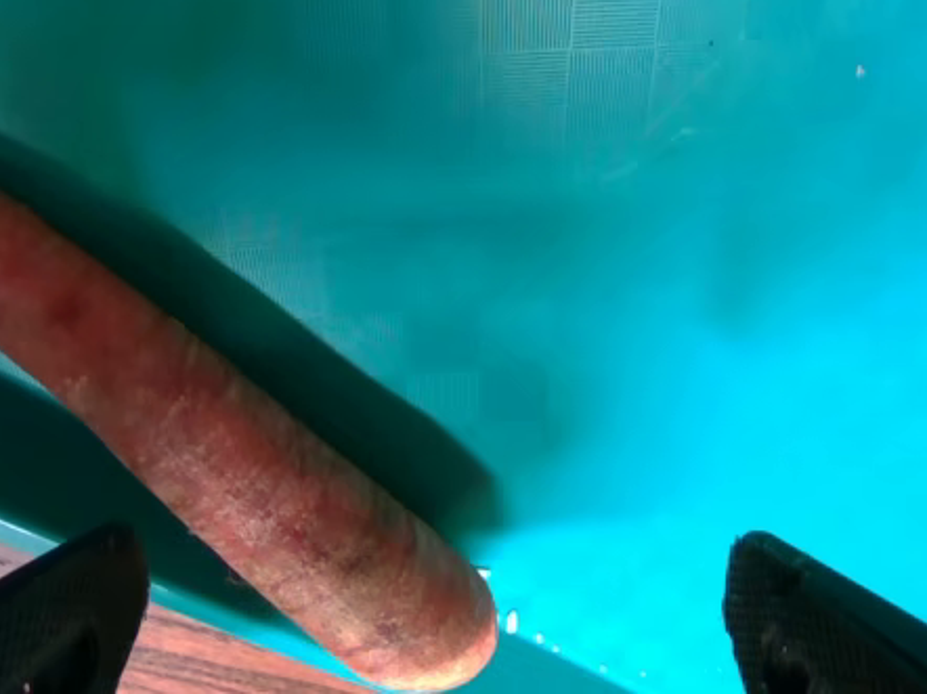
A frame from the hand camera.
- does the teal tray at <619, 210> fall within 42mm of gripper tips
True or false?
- False.
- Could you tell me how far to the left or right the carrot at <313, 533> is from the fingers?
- Left by 1.7cm.
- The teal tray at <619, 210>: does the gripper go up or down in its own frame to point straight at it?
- Up.
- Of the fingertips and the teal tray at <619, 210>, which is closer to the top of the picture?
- The teal tray at <619, 210>.
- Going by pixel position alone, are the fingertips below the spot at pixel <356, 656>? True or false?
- False.
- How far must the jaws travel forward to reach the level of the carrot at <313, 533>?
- 0.5cm.
